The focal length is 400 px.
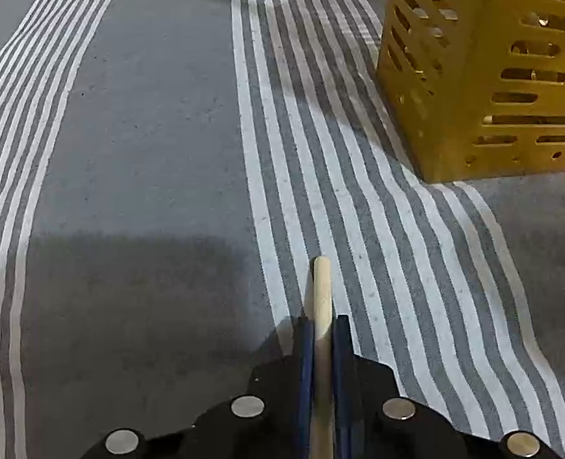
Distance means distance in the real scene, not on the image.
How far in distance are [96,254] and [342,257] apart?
0.09 m

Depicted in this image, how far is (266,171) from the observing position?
15.1cm

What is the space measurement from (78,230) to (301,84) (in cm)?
11.7

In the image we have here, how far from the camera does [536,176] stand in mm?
147

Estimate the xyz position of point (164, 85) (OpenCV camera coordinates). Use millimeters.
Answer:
(-59, -70, 183)

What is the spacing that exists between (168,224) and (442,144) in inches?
4.00

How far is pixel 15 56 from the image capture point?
0.709ft

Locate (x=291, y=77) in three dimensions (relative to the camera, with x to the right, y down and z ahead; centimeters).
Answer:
(0.3, -7.2, 18.2)

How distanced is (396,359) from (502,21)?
10.4 cm

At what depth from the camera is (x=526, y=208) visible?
0.14m

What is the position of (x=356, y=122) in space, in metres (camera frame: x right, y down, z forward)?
(0.031, -0.046, 0.166)

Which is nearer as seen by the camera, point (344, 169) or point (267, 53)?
point (344, 169)

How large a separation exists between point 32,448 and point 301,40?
0.722ft

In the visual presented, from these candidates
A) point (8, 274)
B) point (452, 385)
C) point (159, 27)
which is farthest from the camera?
point (159, 27)

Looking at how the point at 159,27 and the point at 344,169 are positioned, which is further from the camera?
the point at 159,27

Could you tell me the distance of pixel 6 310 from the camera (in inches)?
4.86

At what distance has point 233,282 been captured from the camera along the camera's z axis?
0.421 feet

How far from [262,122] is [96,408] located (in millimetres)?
127

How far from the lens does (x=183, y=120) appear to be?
16.9 cm

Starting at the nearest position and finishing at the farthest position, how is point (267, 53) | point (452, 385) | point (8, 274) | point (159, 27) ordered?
point (452, 385), point (8, 274), point (267, 53), point (159, 27)

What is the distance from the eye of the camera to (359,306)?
0.402 ft

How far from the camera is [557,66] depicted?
10.0cm
